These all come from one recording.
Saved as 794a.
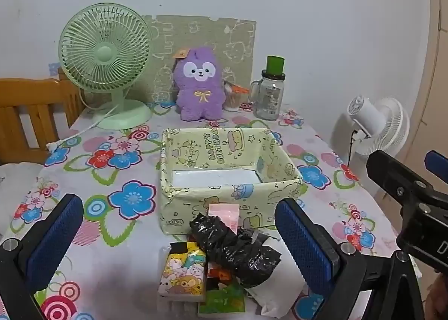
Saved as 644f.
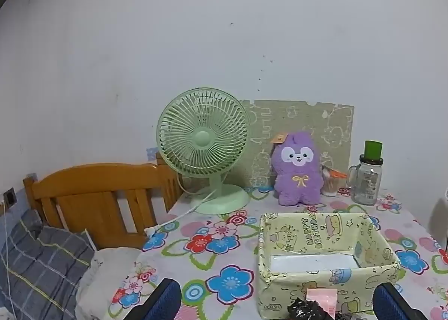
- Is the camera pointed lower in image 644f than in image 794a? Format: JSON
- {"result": "no"}
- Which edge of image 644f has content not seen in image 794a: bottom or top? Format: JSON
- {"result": "top"}
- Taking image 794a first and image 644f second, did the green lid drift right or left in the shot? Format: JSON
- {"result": "right"}
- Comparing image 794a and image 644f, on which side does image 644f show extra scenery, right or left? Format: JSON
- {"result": "left"}
